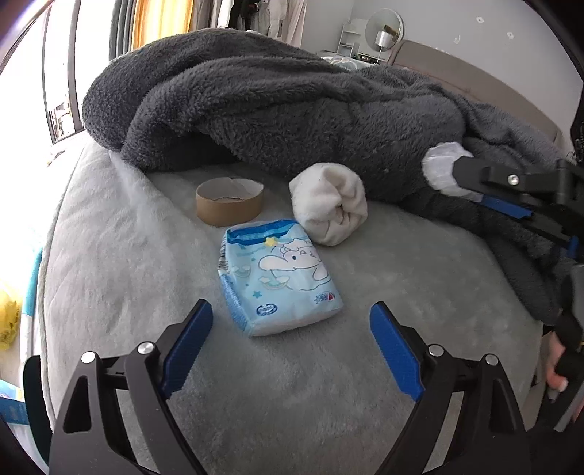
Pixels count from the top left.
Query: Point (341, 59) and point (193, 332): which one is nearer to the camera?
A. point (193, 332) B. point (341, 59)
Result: A
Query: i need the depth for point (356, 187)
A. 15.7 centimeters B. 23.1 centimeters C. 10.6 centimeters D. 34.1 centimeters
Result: A
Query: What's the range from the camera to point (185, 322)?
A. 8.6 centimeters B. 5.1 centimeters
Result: A
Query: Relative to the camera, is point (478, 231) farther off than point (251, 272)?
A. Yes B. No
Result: A
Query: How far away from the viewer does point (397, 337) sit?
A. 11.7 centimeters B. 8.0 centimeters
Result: B
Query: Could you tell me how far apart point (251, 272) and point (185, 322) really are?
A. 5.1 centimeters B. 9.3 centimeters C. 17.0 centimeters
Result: A
